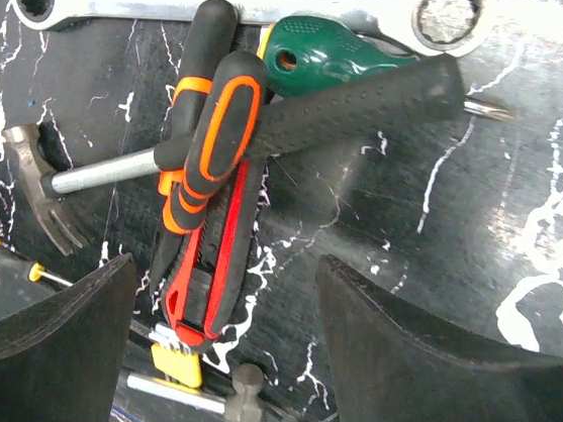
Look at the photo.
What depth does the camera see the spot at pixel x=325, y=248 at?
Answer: 22.1 cm
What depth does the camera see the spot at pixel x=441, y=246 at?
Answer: 20.4 cm
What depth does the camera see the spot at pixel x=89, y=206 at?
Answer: 25.9 cm
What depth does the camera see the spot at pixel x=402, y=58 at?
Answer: 16.6 cm
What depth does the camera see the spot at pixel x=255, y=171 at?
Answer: 20.5 cm
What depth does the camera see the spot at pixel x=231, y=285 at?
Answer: 22.7 cm
